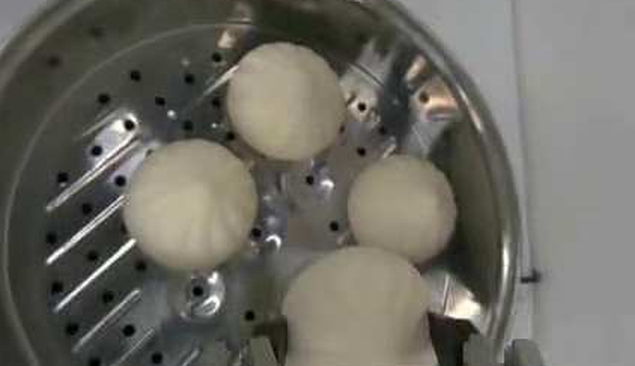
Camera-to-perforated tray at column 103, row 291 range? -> 28.8 cm
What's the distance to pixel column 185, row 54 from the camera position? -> 33.6 cm
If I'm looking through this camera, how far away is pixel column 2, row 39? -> 45.7 cm
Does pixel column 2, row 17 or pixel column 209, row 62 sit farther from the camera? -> pixel column 2, row 17
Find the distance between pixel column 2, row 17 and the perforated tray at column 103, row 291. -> 31.5 cm
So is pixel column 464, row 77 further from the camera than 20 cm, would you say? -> yes
